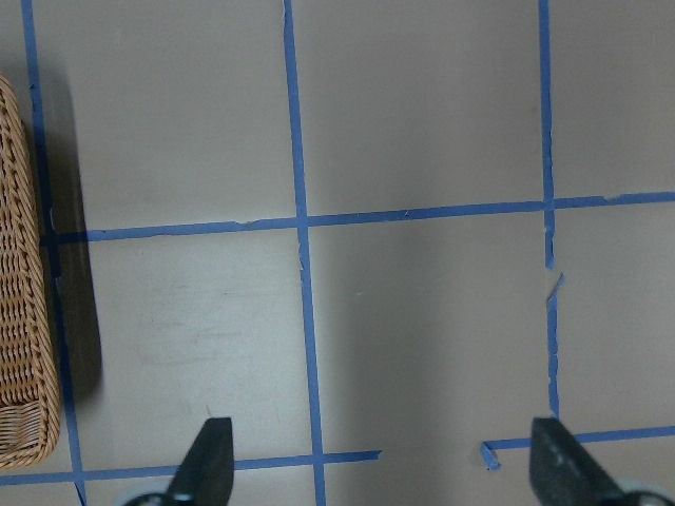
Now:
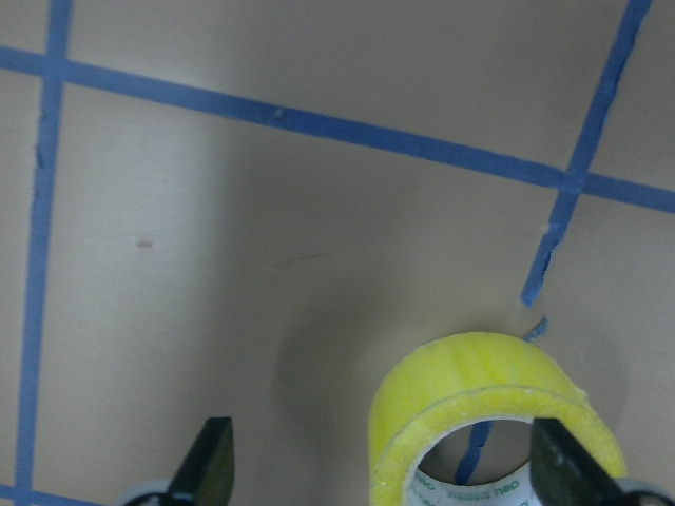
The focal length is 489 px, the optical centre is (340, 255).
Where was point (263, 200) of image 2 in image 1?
[408, 256]
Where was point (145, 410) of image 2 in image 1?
[373, 386]
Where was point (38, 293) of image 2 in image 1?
[308, 336]
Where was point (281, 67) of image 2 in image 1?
[402, 195]
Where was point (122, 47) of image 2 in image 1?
[330, 207]
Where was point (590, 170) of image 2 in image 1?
[554, 197]
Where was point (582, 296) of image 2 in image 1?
[575, 257]
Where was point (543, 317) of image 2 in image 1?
[560, 273]
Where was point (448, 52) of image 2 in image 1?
[473, 167]
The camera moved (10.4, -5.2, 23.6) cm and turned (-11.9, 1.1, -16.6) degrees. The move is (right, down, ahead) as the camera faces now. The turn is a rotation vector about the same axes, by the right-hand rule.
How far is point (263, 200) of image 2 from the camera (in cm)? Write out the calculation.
In image 1: (408, 256)
Lens distortion: small
Corrected for the turn = (408, 256) rotated by (11.9, -1.1, 16.6) degrees = (411, 173)
Disparity in x = 411 - 263 = 148 px
Pixels from centre = 411 - 340 = 71 px
Depth = (focal length · move right - pixels from centre · move ahead) / disparity = (489 · 10.4 - 71 · 23.6) / 148 = (5085.6 - 1675.6) / 148 = 3410 / 148 = 23.0 cm
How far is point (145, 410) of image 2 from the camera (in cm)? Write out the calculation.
In image 1: (373, 386)
Lens distortion: small
Corrected for the turn = (373, 386) rotated by (11.9, -1.1, 16.6) degrees = (340, 285)
Disparity in x = 340 - 145 = 195 px
Pixels from centre = 340 - 340 = 0 px
Depth = (focal length · move right - pixels from centre · move ahead) / disparity = (489 · 10.4 - 0 · 23.6) / 195 = (5085.6 - 0) / 195 = 5085.6 / 195 = 26.1 cm
